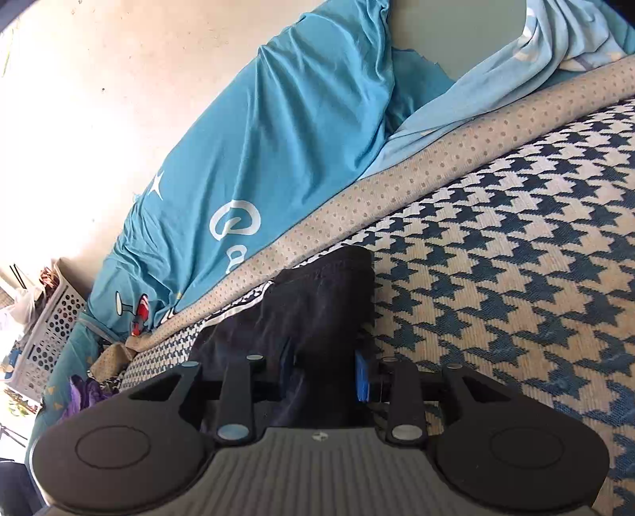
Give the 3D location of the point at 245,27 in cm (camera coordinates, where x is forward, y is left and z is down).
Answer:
(24.0, 8.4, -28.0)

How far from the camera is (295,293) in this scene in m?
0.18

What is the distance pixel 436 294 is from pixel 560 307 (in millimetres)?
70

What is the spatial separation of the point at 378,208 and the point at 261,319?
12.1cm

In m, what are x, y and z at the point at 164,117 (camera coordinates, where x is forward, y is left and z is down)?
(0.331, 0.217, -0.221)

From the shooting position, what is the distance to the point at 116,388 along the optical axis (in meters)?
0.45

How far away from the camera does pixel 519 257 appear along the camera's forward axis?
0.412 ft

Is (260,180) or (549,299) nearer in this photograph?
(549,299)

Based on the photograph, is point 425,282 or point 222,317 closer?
point 425,282

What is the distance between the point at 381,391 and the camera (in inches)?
3.43

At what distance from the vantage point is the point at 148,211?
0.35 meters

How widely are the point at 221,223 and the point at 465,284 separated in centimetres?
27.0

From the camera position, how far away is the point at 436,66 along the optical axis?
0.17 metres

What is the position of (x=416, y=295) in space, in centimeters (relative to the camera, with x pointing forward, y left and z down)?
(16.3, -5.5, 1.2)

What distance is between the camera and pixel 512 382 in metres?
0.10

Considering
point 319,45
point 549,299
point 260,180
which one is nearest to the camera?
point 549,299

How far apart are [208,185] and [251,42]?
17.8 cm

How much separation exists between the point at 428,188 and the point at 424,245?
51 mm

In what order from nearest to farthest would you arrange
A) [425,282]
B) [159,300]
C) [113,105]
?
[425,282], [113,105], [159,300]

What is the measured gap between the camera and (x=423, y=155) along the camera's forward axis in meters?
0.20

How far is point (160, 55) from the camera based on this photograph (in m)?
0.26

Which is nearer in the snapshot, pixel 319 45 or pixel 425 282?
pixel 425 282

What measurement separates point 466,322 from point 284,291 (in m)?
0.11
